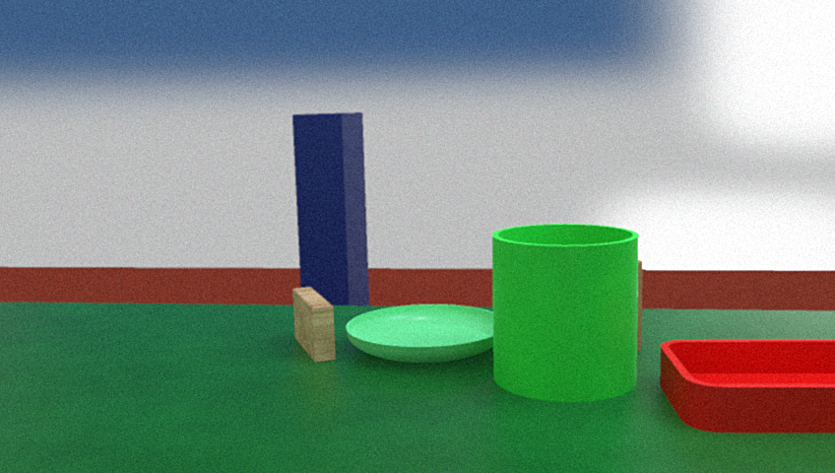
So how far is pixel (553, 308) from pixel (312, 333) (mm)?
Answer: 161 mm.
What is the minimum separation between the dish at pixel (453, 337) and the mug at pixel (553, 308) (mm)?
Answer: 10 mm.
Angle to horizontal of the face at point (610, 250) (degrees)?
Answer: 90°.
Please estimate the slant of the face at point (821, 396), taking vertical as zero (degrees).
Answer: 0°.
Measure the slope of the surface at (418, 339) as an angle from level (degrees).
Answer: 0°.
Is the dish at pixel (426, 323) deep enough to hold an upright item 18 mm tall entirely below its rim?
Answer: No.
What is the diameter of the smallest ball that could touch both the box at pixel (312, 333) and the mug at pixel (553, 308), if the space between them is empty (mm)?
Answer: 102 mm.
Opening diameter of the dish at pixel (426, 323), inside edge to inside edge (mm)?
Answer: 103 mm.
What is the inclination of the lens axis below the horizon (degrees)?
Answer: 9°.
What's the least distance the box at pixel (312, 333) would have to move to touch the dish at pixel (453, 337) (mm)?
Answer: 10 mm.
